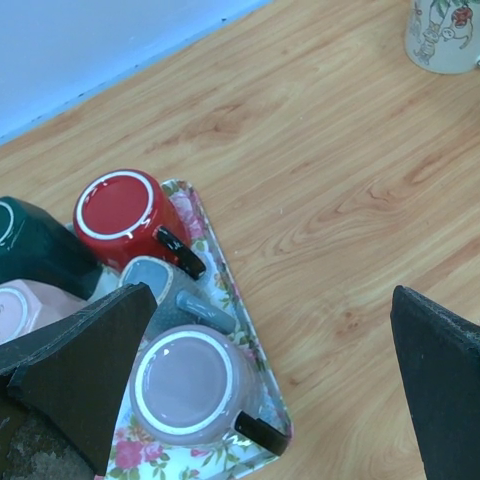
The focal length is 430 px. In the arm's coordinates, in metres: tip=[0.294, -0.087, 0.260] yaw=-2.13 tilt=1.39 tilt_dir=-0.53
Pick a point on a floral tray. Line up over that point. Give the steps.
Floral tray: pixel (142, 459)
Spot straight below the gripper: (313, 402)
Error right in the picture ≈ -0.144 m
Error up in the picture ≈ -0.044 m
Picture right, in the arm's axes = (cos(yaw), sin(yaw)) = (cos(-2.13), sin(-2.13)) = (-0.531, -0.848)
Picture up, in the arm's axes = (-sin(yaw), cos(yaw)) = (0.848, -0.531)
Move = error right × picture right + error up × picture up = -0.144 × (-0.531, -0.848) + (-0.044) × (0.848, -0.531) = (0.039, 0.145) m
Target = tip + move = (0.294, -0.087) + (0.039, 0.145) = (0.333, 0.058) m
Length of the move = √(0.039² + 0.145²) = 0.150 m
Lined up before moving (within 0.02 m)? 0.150 ≥ 0.02, so no
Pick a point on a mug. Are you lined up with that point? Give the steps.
Mug: pixel (195, 382)
Spot straight below the gripper: (313, 402)
Error right in the picture ≈ -0.076 m
Error up in the picture ≈ 0.003 m
Picture right, in the arm's axes = (cos(yaw), sin(yaw)) = (cos(-2.13), sin(-2.13)) = (-0.531, -0.848)
Picture up, in the arm's axes = (-sin(yaw), cos(yaw)) = (0.848, -0.531)
Move = error right × picture right + error up × picture up = -0.076 × (-0.531, -0.848) + 0.003 × (0.848, -0.531) = (0.043, 0.063) m
Target = tip + move = (0.294, -0.087) + (0.043, 0.063) = (0.337, -0.024) m
Length of the move = √(0.043² + 0.063²) = 0.076 m
Lined up (within 0.02 m)? 0.076 ≥ 0.02, so no
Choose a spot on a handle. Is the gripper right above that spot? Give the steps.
Handle: pixel (192, 265)
Spot straight below the gripper: (313, 402)
Error right in the picture ≈ -0.102 m
Error up in the picture ≈ 0.113 m
Picture right, in the arm's axes = (cos(yaw), sin(yaw)) = (cos(-2.13), sin(-2.13)) = (-0.531, -0.848)
Picture up, in the arm's axes = (-sin(yaw), cos(yaw)) = (0.848, -0.531)
Move = error right × picture right + error up × picture up = -0.102 × (-0.531, -0.848) + 0.113 × (0.848, -0.531) = (0.150, 0.026) m
Target = tip + move = (0.294, -0.087) + (0.150, 0.026) = (0.444, -0.061) m
Length of the move = √(0.150² + 0.026²) = 0.152 m
Lined up (within 0.02 m)? 0.152 ≥ 0.02, so no
